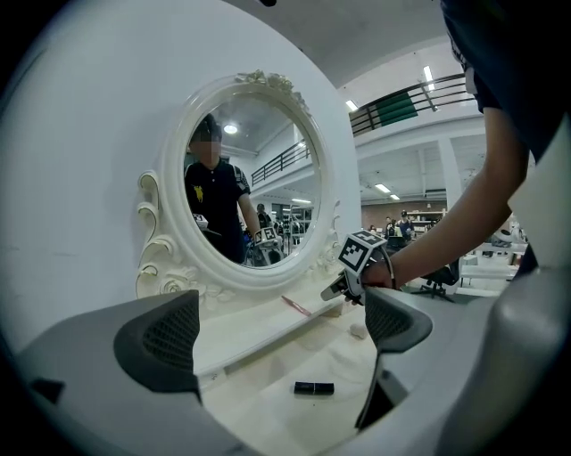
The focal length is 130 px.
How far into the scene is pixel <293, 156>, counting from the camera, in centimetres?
Approximately 48.7 cm.

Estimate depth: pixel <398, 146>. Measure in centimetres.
Approximately 179.5 cm.

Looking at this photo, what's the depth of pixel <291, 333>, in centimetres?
Approximately 33.8 cm.

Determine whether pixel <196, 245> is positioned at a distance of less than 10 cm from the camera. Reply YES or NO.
NO.

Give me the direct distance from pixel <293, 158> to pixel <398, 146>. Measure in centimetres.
Approximately 267.2 cm.

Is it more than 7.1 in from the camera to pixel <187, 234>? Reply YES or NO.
YES.

